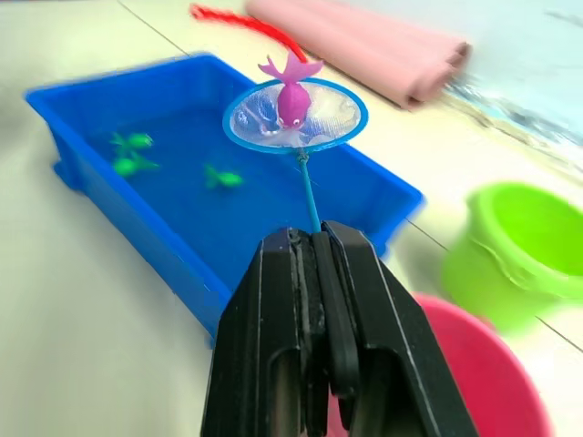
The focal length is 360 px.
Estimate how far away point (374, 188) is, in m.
0.31
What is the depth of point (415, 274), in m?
0.31
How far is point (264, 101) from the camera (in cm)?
20.5
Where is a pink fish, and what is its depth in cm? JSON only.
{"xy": [294, 102], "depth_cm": 19.4}
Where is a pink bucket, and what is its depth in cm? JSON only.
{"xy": [515, 393], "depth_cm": 18.3}
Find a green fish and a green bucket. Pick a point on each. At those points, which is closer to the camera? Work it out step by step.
Green fish: at (228, 179), depth ≈ 33.6 cm
Green bucket: at (515, 264), depth ≈ 23.2 cm
Compare the depths: 23.2 < 33.6
Closer to the camera: green bucket
